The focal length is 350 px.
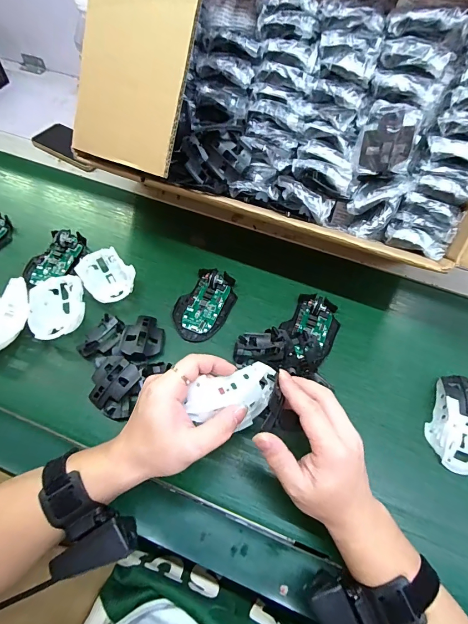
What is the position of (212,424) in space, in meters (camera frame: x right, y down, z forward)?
(-0.019, 0.099, 0.305)

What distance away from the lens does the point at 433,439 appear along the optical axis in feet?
1.359

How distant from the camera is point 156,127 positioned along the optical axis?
1.182 feet

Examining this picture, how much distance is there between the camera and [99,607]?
42.0 centimetres

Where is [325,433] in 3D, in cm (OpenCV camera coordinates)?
(8.0, 10.6, 30.3)

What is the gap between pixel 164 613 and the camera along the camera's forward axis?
0.425 meters

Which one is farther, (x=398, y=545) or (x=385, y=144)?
(x=385, y=144)

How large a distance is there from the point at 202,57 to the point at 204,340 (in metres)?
0.361

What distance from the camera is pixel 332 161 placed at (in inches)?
16.38

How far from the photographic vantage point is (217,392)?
1.085ft

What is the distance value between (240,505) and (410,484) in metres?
0.194

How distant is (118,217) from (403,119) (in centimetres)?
44.3

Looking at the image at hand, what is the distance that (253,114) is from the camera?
0.432m

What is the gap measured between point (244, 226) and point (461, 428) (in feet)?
1.374

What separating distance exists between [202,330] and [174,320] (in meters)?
0.045

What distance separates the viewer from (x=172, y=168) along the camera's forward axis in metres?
0.431

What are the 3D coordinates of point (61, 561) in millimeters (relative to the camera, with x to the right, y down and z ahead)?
(-149, 215, 296)

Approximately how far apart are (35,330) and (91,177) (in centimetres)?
33.8

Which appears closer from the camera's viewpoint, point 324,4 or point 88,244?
point 324,4

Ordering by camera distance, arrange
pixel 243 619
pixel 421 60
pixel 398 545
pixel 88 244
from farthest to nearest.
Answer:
pixel 88 244 → pixel 243 619 → pixel 421 60 → pixel 398 545

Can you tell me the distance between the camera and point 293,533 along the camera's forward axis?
369 mm

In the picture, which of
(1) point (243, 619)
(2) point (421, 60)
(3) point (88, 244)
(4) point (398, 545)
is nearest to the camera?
(4) point (398, 545)

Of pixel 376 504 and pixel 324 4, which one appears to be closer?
pixel 376 504
